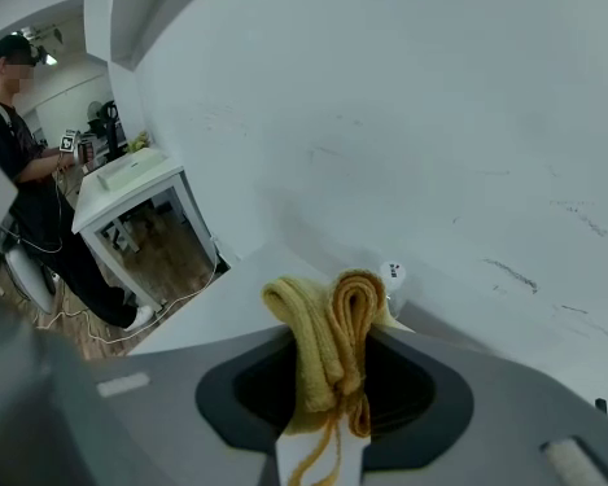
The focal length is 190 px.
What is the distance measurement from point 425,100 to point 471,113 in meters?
0.044

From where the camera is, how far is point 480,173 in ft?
0.426

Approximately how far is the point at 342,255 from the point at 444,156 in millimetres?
233

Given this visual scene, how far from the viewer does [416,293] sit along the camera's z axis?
0.265 m

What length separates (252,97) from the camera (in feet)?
0.963

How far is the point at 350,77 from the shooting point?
0.550 feet

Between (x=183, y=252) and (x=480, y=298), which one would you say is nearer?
(x=480, y=298)

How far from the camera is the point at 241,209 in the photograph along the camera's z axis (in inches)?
22.61

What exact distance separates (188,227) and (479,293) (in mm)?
1986

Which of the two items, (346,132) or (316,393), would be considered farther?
(346,132)

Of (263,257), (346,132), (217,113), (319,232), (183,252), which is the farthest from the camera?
(183,252)

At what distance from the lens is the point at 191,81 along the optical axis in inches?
16.26

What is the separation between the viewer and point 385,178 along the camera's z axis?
20.8 cm

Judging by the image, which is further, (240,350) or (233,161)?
(233,161)

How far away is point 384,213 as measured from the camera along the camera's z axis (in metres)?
0.235

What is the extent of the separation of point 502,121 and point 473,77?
0.148 ft

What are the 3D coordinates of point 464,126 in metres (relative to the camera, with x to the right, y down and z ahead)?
(0.139, -0.104, 0.120)

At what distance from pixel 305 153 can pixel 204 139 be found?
0.430m

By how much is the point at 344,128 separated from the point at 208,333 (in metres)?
0.249

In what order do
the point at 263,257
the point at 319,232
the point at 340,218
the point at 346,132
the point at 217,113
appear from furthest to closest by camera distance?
the point at 217,113, the point at 319,232, the point at 340,218, the point at 346,132, the point at 263,257

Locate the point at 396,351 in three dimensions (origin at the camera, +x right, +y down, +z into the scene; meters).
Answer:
(0.038, 0.048, 0.073)

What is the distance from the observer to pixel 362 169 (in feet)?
0.735

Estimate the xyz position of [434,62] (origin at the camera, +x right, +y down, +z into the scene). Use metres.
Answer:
(0.107, -0.159, 0.106)
